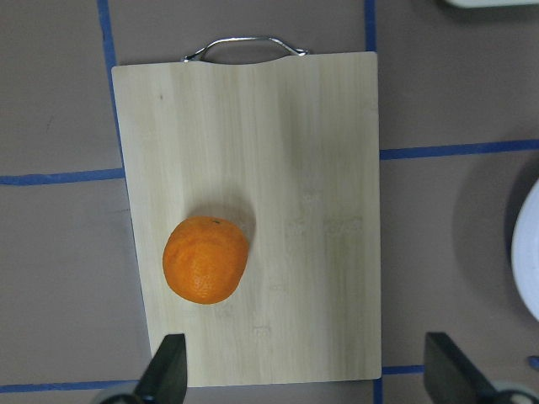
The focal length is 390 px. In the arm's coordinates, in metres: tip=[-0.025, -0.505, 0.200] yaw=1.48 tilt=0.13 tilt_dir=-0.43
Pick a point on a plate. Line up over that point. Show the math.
Plate: pixel (525, 247)
Going straight down, the gripper lands at: (294, 221)
Gap right in the image ≈ 0.205 m
Gap up in the image ≈ -0.026 m
Image right, in the arm's axes = (cos(yaw), sin(yaw)) = (cos(1.48), sin(1.48)) = (0.091, 0.996)
Image up, in the arm's axes = (-sin(yaw), cos(yaw)) = (-0.996, 0.091)
Move = gap right * image right + gap up * image up = 0.205 * (0.091, 0.996) + (-0.026) * (-0.996, 0.091) = (0.045, 0.202) m
Target = tip + move = (-0.025, -0.505) + (0.045, 0.202) = (0.020, -0.303) m
Length of the move = sqrt(0.045^2 + 0.202^2) = 0.207 m
Lined up to begin with (within 0.02 m)? 0.207 >= 0.02, so no
